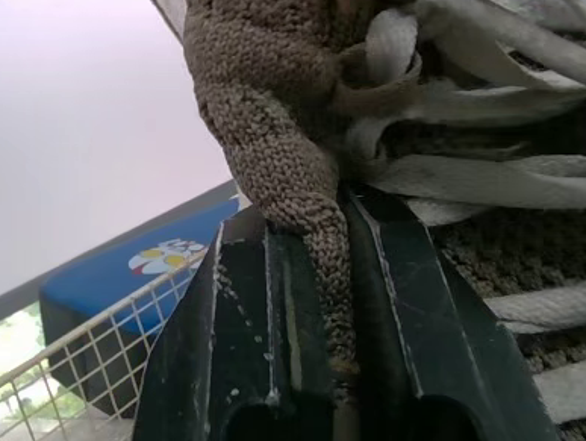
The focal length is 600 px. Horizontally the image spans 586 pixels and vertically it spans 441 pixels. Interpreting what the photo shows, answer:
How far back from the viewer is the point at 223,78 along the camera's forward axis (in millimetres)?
78

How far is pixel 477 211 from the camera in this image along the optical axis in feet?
0.30

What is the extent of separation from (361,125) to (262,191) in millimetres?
21

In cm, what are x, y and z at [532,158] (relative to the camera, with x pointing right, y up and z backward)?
(3.6, 1.0, -9.2)

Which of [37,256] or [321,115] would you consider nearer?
[321,115]

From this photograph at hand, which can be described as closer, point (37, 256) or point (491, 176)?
point (491, 176)

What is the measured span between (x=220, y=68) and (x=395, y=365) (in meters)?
0.04

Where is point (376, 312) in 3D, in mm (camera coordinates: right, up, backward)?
(9, -10, -69)

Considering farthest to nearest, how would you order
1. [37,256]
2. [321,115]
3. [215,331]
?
[37,256] → [321,115] → [215,331]

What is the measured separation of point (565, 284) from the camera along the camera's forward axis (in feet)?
0.30

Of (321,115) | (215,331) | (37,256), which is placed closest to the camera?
(215,331)

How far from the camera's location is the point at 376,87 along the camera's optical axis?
3.33 inches

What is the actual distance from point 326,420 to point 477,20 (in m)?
0.06

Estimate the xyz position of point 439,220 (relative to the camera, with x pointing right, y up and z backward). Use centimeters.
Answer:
(2.2, 0.0, -9.2)

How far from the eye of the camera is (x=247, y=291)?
0.07m

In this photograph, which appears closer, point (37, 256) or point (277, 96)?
point (277, 96)

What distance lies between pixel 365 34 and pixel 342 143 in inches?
0.64

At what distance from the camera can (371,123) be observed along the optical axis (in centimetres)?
8.8

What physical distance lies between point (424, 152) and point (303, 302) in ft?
0.12

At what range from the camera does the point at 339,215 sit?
0.262ft

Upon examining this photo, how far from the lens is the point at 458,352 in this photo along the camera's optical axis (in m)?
0.06

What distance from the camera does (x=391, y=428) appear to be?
64mm
